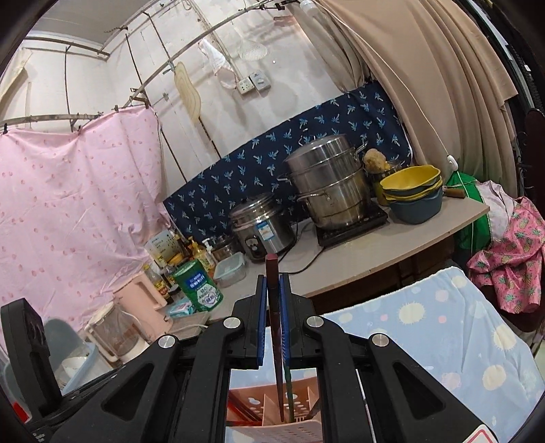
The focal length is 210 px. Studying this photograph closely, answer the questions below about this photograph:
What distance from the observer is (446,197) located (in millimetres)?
618

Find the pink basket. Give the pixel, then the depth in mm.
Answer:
(273, 406), 221 mm

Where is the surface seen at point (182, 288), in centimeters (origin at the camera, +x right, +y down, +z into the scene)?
(-34.3, 22.2, 71.9)

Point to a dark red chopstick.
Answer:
[275, 344]

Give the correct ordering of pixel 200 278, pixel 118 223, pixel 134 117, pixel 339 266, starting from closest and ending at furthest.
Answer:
pixel 339 266
pixel 200 278
pixel 118 223
pixel 134 117

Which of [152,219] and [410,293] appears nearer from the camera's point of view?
[410,293]

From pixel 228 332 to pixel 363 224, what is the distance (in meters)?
0.73

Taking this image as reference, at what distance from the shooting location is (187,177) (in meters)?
1.24

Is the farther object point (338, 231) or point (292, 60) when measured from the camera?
point (292, 60)

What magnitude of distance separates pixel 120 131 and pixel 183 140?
428mm

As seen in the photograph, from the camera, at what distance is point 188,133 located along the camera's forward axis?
1147 mm

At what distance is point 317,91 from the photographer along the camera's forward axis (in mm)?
984

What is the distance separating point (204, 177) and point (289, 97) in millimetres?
659

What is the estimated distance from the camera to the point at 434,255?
0.61 m

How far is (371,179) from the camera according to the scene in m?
0.83

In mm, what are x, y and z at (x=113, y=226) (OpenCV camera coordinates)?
(-796, -14, 832)

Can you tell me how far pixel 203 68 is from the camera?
98.3 cm

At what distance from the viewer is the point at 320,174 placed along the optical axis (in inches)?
26.99

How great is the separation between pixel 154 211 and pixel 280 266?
82.8cm
